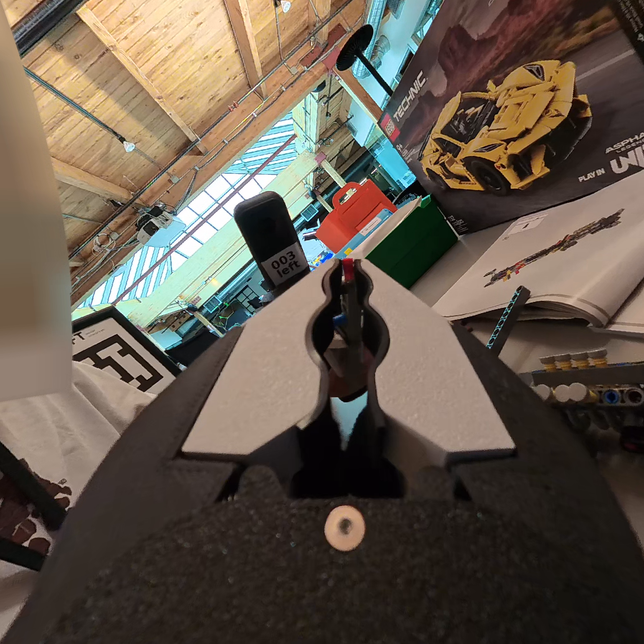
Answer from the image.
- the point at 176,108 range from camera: 14 ft
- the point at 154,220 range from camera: 16 ft
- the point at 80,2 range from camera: 7 ft
